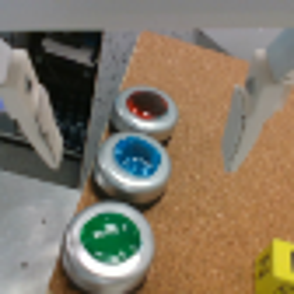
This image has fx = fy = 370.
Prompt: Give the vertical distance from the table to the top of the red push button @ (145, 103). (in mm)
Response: around 42mm

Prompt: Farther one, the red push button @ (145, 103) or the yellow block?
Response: the red push button

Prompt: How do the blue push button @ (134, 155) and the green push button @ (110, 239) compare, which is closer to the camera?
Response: the green push button

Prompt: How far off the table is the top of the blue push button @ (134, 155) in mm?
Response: around 44mm

